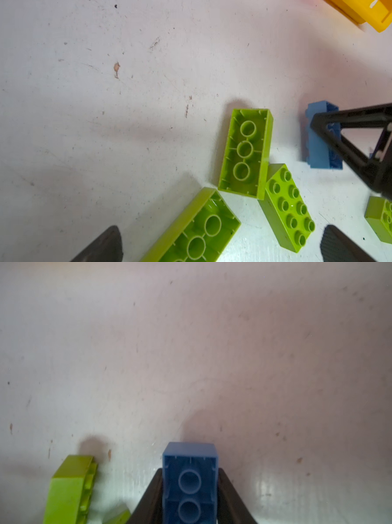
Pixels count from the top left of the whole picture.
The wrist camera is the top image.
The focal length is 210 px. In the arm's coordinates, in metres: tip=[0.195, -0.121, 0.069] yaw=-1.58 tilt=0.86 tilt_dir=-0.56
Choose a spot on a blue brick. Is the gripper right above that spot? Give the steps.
Blue brick: pixel (320, 160)
Where the gripper would land: (182, 222)
Gap right in the image ≈ 0.142 m
Gap up in the image ≈ 0.040 m
Image right, in the arm's axes = (cos(yaw), sin(yaw)) = (cos(-1.58), sin(-1.58)) = (-0.009, -1.000)
Image up, in the arm's axes = (-sin(yaw), cos(yaw)) = (1.000, -0.009)
Move = gap right * image right + gap up * image up = 0.142 * (-0.009, -1.000) + 0.040 * (1.000, -0.009) = (0.039, -0.142) m
New position = tip + move = (0.195, -0.121) + (0.039, -0.142) = (0.234, -0.263) m
Length of the move = sqrt(0.039^2 + (-0.142)^2) = 0.147 m
Lined up (within 0.02 m)? 0.147 >= 0.02, so no
